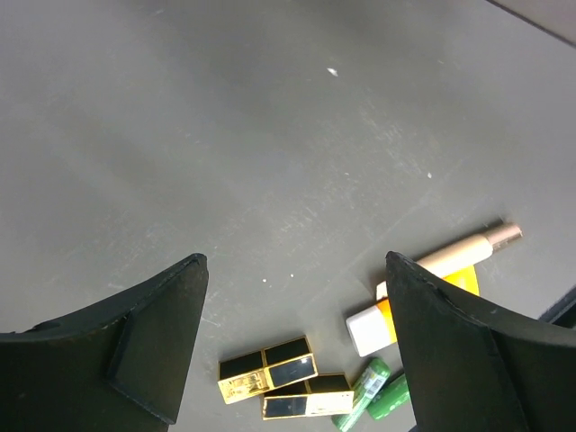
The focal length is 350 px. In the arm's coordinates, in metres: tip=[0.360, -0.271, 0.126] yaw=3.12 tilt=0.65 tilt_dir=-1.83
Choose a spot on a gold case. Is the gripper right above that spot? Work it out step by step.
Gold case: pixel (276, 366)
Spot straight below the gripper: (270, 208)
Error right in the picture ≈ 0.002 m
Error up in the picture ≈ -0.120 m
Picture right, in the arm's axes = (cos(yaw), sin(yaw)) = (cos(3.12), sin(3.12)) = (-1.000, 0.022)
Picture up, in the arm's axes = (-sin(yaw), cos(yaw)) = (-0.022, -1.000)
Move = error right × picture right + error up × picture up = 0.002 × (-1.000, 0.022) + (-0.120) × (-0.022, -1.000) = (0.001, 0.120) m
New position = tip + move = (0.360, -0.271) + (0.001, 0.120) = (0.361, -0.151) m
Length of the move = √(0.001² + 0.120²) = 0.120 m
Lined up (within 0.02 m)? 0.120 ≥ 0.02, so no
